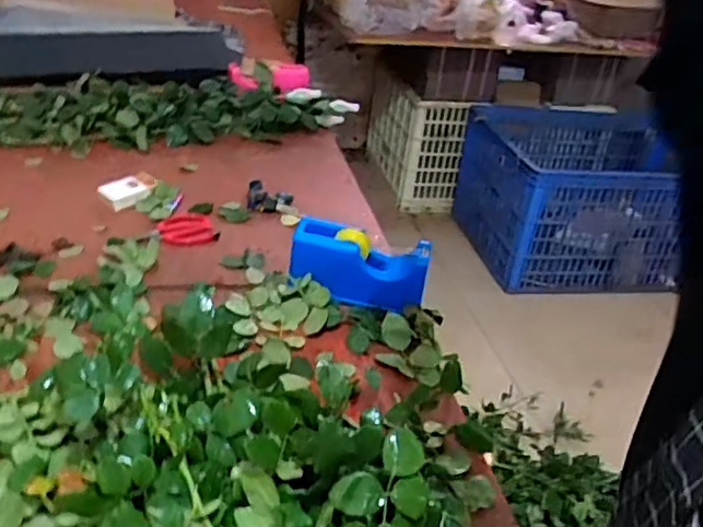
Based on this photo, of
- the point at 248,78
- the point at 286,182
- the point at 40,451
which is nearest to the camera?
the point at 40,451

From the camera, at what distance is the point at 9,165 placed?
1.295m

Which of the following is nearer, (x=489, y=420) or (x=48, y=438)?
(x=48, y=438)

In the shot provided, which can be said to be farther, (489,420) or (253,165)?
(489,420)

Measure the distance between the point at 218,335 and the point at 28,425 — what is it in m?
0.213

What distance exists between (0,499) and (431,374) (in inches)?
19.50

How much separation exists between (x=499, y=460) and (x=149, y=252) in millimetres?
1209

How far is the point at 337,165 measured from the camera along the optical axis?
1465 mm

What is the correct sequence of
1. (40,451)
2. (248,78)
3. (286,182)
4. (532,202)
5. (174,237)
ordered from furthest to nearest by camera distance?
(532,202)
(248,78)
(286,182)
(174,237)
(40,451)

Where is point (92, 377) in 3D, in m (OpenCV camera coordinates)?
(-0.243, 0.107, 0.627)

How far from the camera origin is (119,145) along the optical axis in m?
1.446

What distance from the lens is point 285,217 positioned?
121.9cm

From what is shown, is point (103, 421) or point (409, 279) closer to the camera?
point (103, 421)

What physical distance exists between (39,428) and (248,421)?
246 mm

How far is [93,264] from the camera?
104.1 centimetres

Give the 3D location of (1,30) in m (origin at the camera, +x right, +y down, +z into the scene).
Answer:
(-1.052, -0.702, 2.010)

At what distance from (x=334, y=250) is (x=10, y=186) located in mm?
639

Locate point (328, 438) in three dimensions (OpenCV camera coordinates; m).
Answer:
(-0.019, 0.147, 0.557)

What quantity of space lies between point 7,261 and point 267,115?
2.627ft

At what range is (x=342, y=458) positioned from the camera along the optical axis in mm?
559

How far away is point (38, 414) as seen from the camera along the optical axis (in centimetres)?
71.3

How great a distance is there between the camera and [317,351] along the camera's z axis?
878 millimetres

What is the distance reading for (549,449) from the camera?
188.2 centimetres
